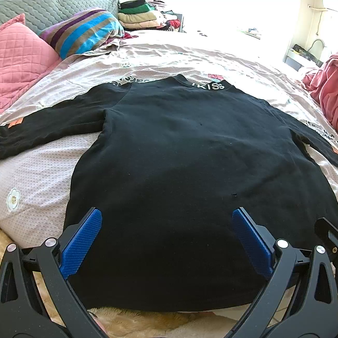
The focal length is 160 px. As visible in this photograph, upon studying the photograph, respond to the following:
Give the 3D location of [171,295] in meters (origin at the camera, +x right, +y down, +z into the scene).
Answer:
(0.003, 0.116, 0.113)

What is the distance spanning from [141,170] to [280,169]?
20.8cm

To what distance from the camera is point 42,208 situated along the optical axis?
0.15 m

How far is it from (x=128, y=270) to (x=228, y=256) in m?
0.10

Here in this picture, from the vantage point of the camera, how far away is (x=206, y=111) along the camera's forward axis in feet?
0.98

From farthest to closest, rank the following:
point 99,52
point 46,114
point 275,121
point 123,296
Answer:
1. point 99,52
2. point 275,121
3. point 46,114
4. point 123,296

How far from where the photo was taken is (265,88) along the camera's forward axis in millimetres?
458

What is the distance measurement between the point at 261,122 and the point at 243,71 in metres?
0.40

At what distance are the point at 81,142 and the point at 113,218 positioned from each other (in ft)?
0.44

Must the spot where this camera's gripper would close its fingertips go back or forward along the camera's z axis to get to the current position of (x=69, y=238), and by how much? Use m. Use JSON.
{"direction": "back", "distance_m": 0.060}

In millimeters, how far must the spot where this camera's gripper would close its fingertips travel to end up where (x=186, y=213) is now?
36

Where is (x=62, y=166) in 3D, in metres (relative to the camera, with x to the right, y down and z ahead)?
(-0.145, -0.003, 0.184)

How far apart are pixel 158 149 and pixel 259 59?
1366 millimetres

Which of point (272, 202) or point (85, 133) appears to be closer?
point (272, 202)

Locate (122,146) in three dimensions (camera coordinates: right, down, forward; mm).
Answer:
(-59, -28, 195)

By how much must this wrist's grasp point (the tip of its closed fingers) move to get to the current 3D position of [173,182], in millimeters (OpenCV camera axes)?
(7, -18, 44)

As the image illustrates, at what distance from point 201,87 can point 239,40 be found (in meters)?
2.77

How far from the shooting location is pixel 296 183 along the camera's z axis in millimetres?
194

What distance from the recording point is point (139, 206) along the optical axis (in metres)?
0.15

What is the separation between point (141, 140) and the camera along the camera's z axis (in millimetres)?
211

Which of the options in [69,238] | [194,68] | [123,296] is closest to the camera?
[69,238]

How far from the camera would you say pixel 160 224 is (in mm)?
149

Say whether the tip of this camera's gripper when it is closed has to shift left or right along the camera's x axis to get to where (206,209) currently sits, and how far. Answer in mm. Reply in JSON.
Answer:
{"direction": "right", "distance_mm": 42}

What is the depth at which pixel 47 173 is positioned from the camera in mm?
174

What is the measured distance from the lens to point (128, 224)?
0.14 meters

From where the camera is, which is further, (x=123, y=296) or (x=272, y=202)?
(x=272, y=202)
